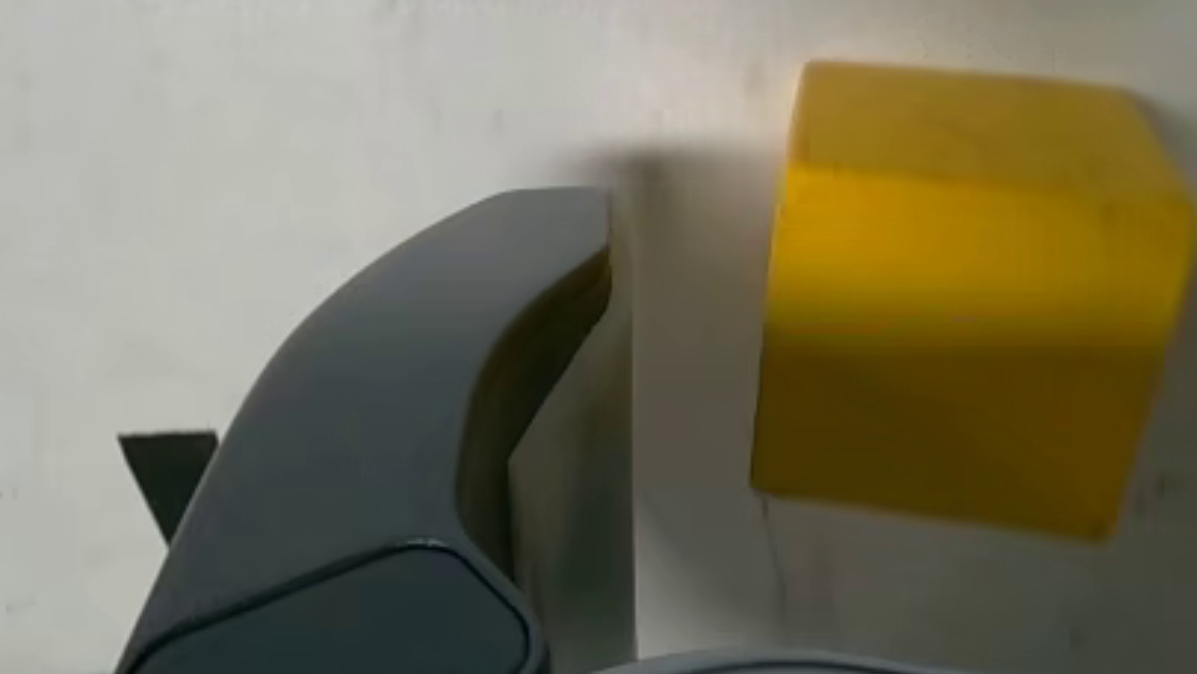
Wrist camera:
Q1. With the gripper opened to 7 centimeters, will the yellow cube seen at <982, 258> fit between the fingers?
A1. Yes

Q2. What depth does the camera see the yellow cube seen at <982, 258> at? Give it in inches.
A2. 4.5

